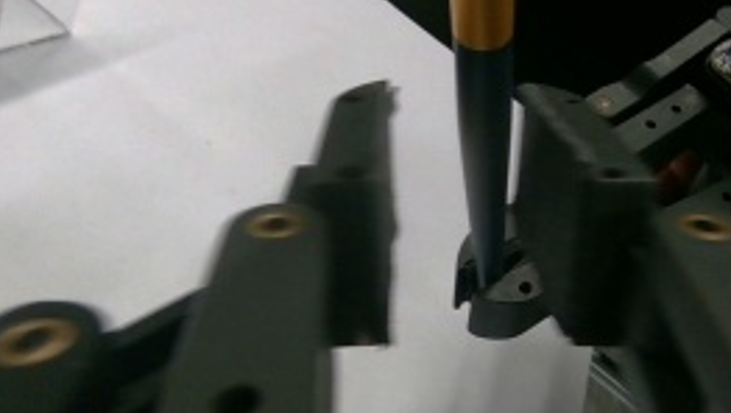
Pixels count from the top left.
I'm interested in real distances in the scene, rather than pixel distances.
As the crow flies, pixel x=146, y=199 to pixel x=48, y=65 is 7.8 cm.
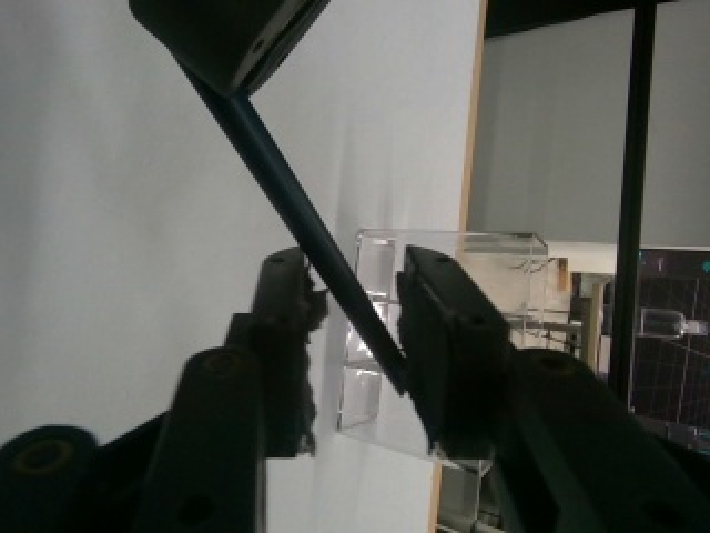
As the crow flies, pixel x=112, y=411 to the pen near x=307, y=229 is 11.1 cm.
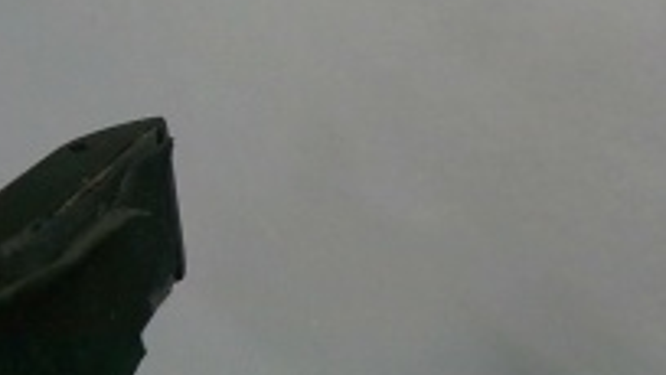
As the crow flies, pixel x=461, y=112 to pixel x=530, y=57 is 2.8 cm.
